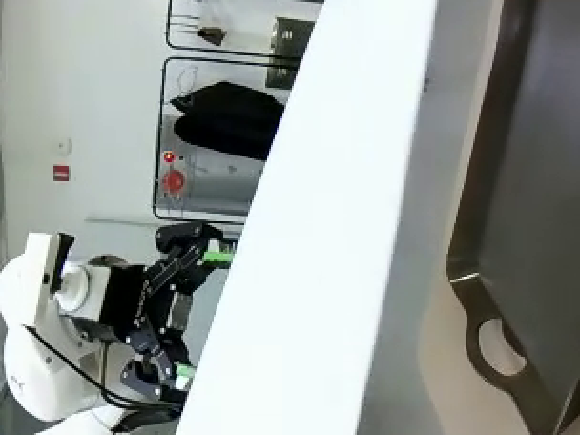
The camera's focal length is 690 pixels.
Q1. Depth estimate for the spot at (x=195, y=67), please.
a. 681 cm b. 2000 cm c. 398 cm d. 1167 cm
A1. c. 398 cm

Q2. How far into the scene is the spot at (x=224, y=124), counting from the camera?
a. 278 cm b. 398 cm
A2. b. 398 cm

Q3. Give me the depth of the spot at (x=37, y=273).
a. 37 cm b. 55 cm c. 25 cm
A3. b. 55 cm

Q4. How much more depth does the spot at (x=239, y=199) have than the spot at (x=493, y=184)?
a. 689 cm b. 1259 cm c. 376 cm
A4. c. 376 cm

